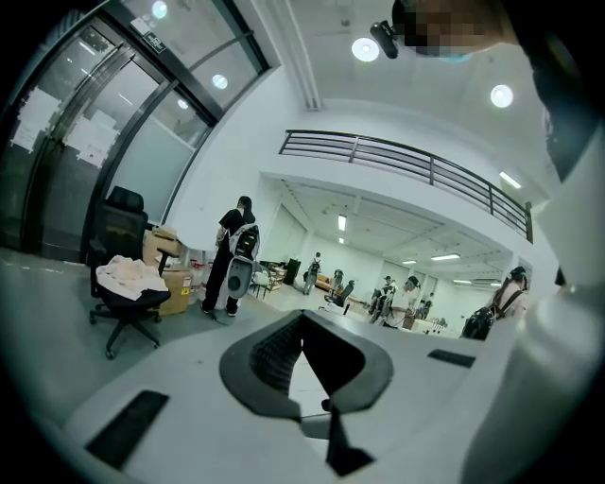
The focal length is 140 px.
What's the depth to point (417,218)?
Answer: Approximately 240.1cm
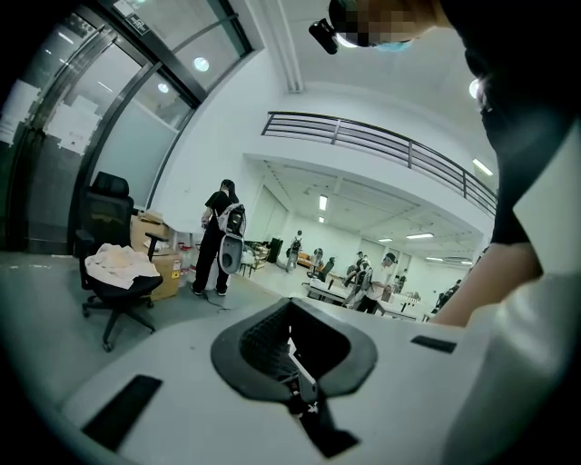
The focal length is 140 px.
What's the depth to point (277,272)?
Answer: Approximately 446.0cm
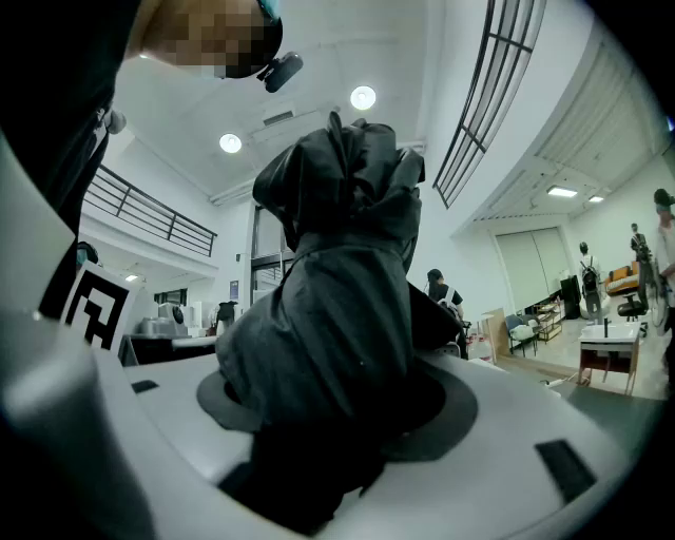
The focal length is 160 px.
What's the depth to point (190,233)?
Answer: Approximately 328.9cm
